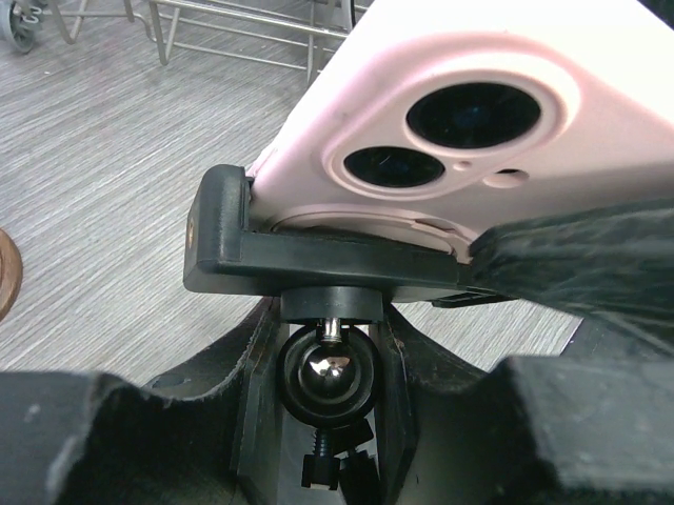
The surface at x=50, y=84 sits 0.310 meters from the camera.
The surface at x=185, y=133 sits 0.323 meters from the camera.
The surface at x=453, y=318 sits 0.319 meters from the camera.
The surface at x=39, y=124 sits 0.297 meters from the camera.
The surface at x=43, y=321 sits 0.251 meters from the camera.
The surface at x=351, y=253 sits 0.094 meters from the camera.
